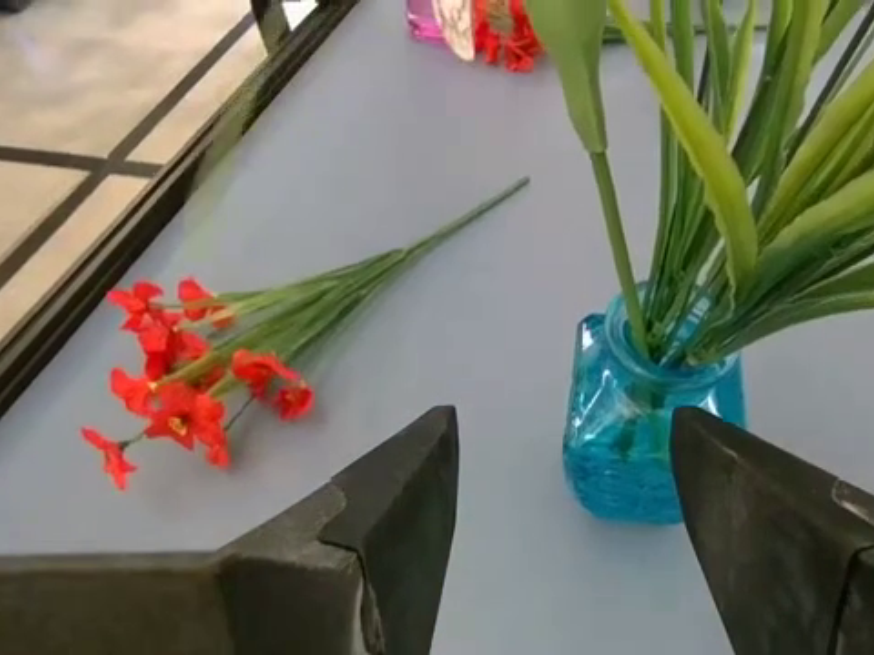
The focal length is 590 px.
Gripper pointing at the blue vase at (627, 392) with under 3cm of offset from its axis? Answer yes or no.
no
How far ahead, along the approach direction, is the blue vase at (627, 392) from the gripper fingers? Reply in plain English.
That'd be 9.4cm.
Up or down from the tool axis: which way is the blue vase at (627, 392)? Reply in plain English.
It's down.
